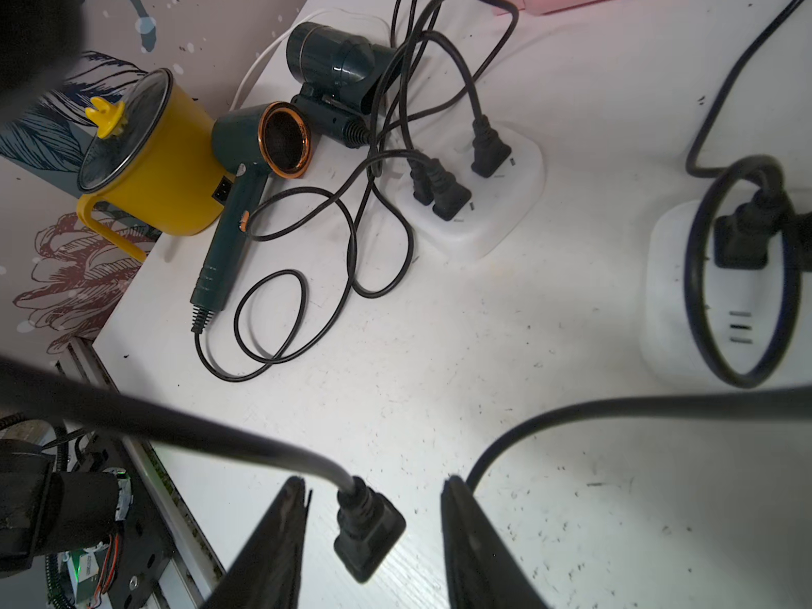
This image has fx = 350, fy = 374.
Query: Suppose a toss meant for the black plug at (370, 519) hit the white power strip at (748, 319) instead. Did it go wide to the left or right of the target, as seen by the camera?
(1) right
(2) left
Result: (1) right
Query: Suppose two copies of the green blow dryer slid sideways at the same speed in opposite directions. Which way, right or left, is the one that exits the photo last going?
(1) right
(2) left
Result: (1) right
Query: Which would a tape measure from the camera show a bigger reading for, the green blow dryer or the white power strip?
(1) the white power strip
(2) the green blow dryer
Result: (2) the green blow dryer
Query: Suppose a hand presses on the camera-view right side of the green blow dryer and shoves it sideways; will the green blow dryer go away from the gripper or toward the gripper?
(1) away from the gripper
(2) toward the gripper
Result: (1) away from the gripper
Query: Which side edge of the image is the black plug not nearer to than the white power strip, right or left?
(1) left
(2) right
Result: (2) right
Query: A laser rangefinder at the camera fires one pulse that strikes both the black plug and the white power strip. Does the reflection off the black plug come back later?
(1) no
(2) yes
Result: (1) no
